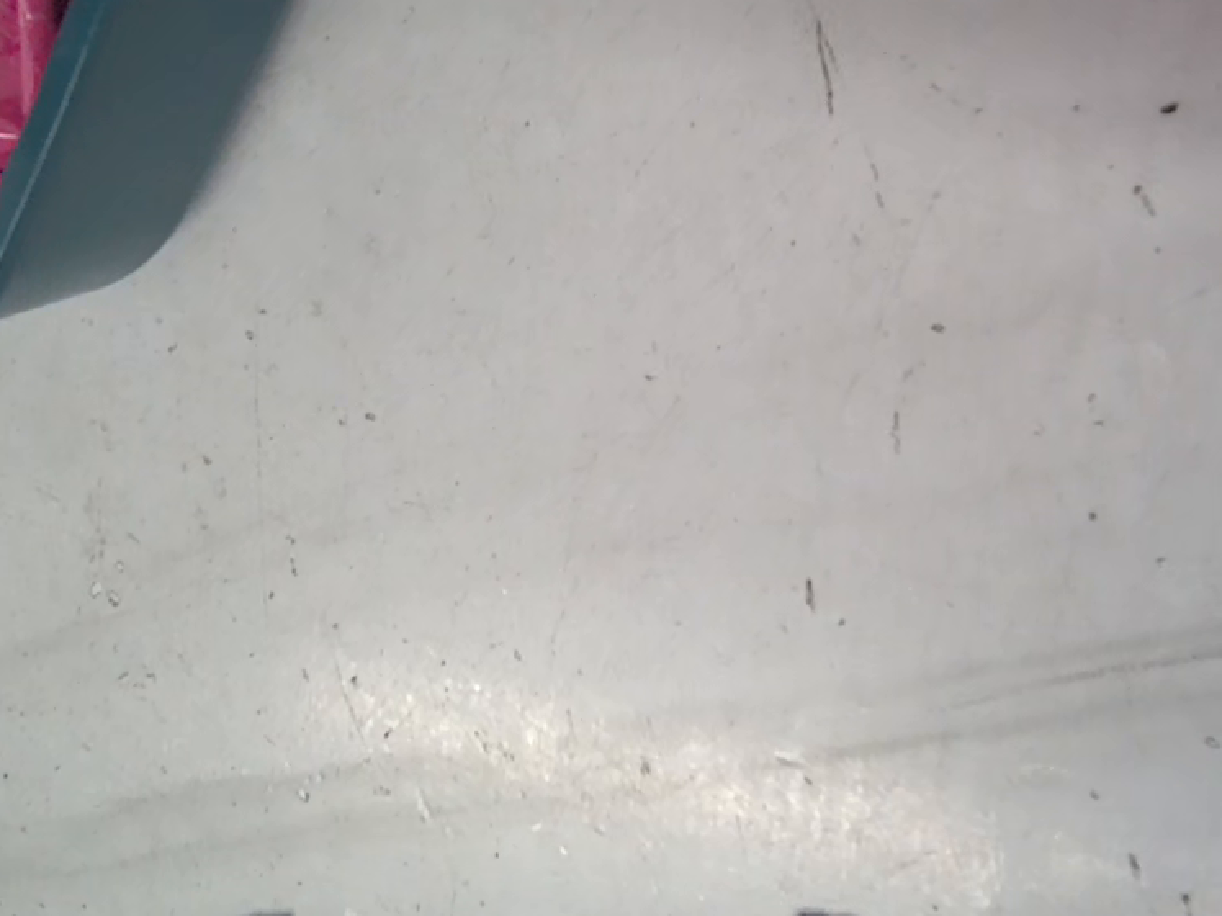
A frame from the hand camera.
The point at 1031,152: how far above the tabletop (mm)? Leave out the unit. 0
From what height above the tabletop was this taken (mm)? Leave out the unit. 188
